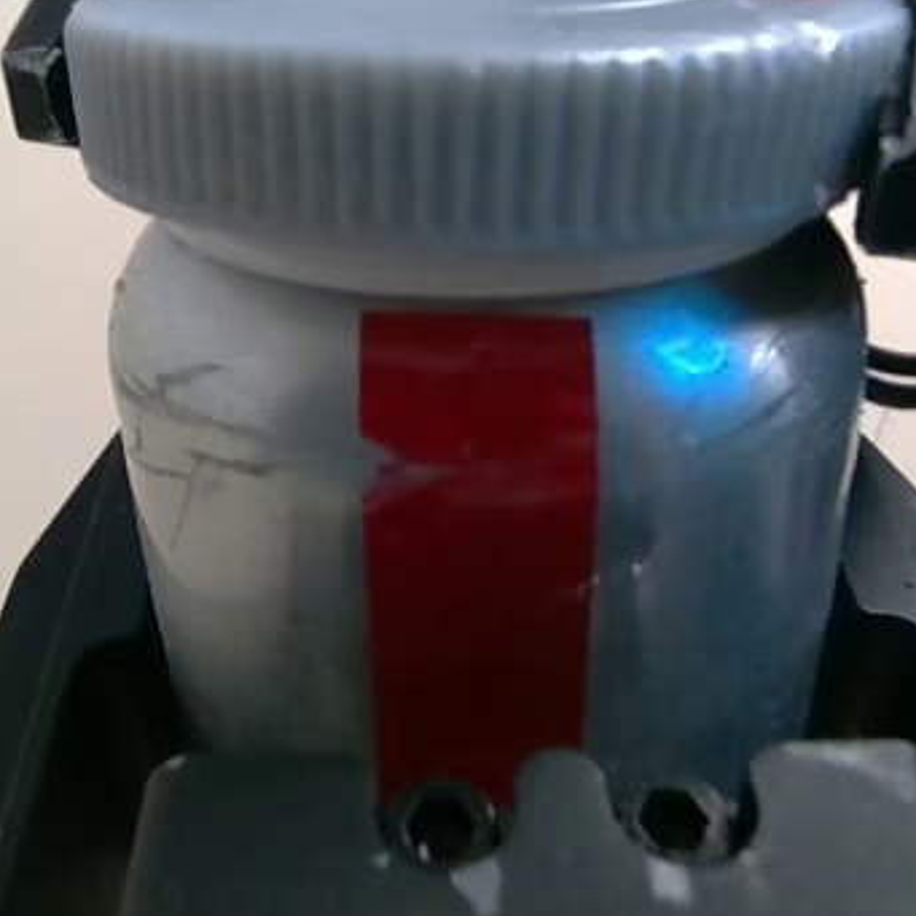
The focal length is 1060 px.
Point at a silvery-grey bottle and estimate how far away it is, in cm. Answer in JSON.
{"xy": [463, 466], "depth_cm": 6.2}
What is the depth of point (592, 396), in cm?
6.2
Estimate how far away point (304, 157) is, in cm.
6.0
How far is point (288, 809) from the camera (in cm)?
6.1
